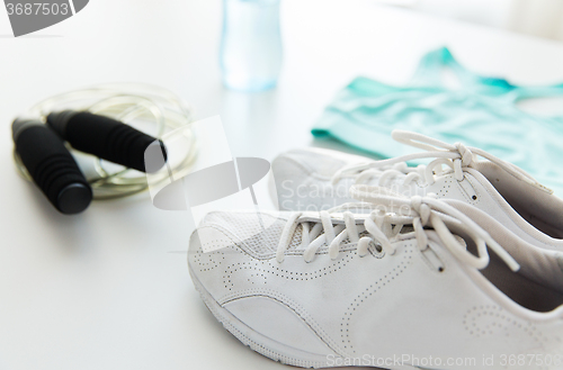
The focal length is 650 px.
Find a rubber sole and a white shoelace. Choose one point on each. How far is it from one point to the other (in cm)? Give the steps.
Rubber sole: pixel (264, 341), depth ≈ 38.8 cm
White shoelace: pixel (391, 228), depth ≈ 38.5 cm
Offset across the image ≈ 10.2 cm
Depth offset = 38.8 - 38.5 = 0.3 cm
Straight-line distance = √(offset across the image² + depth offset²) = √(10.2² + 0.3²) = 10.2 cm
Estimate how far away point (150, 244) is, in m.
0.466
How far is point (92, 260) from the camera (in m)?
0.445
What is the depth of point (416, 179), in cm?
46.1
